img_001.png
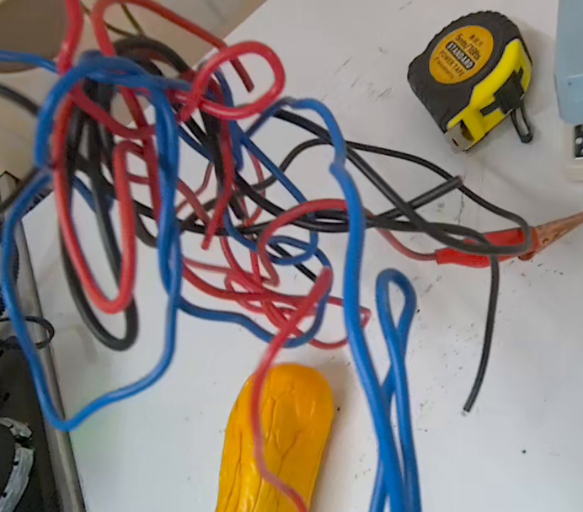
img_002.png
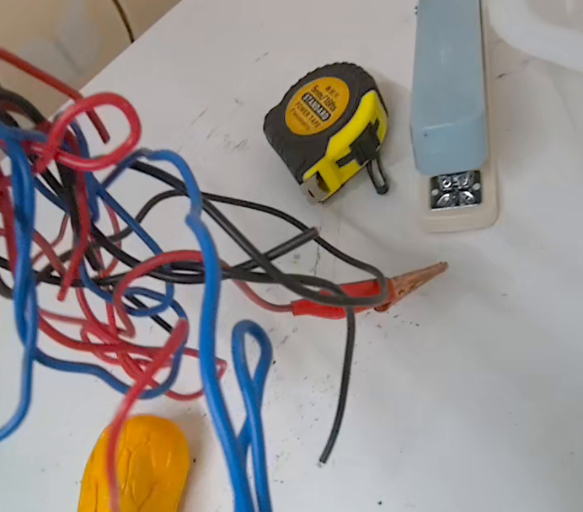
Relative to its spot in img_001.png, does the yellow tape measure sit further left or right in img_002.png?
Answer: left
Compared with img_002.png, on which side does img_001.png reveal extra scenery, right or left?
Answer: left
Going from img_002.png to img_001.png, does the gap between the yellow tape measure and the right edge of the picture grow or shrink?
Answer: shrink
